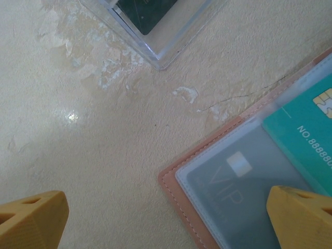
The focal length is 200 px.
[INFO] camera-to-card holder at (176, 189) distance: 12cm
[INFO] sideways alignment to the dark credit card at (233, 187): 4cm right
[INFO] range to the dark credit card at (233, 187): 10cm
[INFO] the teal credit card at (306, 134) lateral position vs fingertips: 6cm right
[INFO] forward distance from the jaw tips along the tool axis to the teal credit card at (306, 134): 1cm
